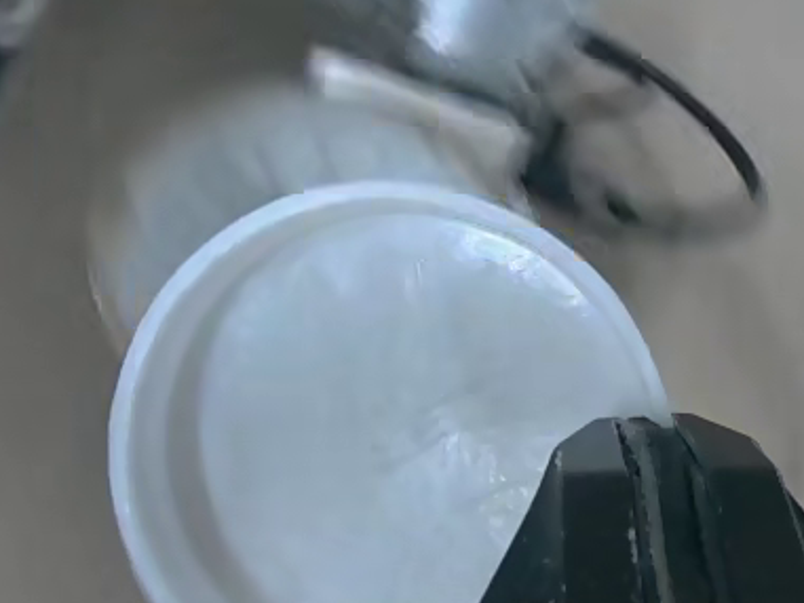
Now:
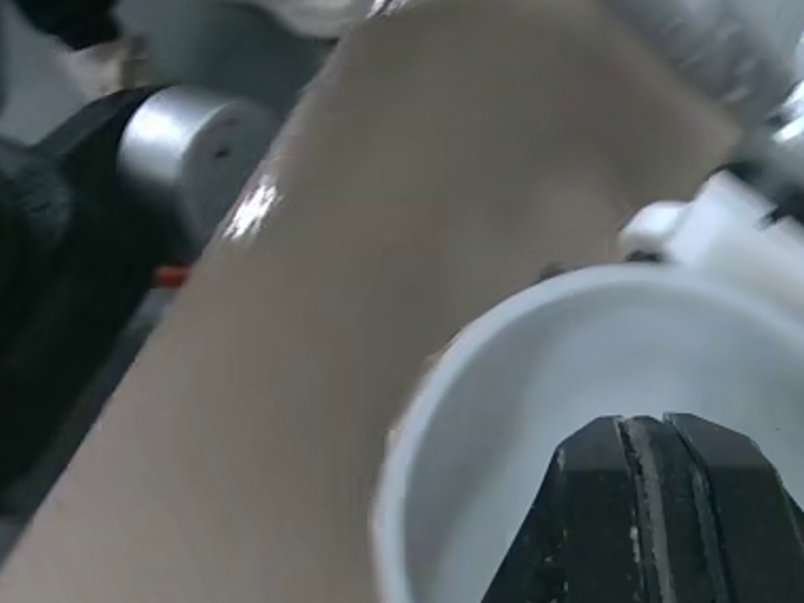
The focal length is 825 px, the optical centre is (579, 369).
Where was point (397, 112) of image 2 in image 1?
[77, 63]
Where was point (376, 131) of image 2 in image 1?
[59, 83]
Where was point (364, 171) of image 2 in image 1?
[53, 122]
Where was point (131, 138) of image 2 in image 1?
out of view
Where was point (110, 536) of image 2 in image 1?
out of view
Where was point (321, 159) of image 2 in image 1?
[6, 116]
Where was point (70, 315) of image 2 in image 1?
out of view
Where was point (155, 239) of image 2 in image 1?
out of view
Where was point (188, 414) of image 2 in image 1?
out of view
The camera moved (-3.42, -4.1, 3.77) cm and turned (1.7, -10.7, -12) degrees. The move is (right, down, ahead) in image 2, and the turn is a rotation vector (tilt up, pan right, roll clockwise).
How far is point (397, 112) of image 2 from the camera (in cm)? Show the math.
Same point in image 1: (77, 63)
Lens distortion: too large to triangulate
Depth by eye ~ 27.8 cm
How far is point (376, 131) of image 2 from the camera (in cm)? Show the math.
Same point in image 1: (59, 83)
Lens distortion: too large to triangulate
Depth by eye ~ 27.4 cm
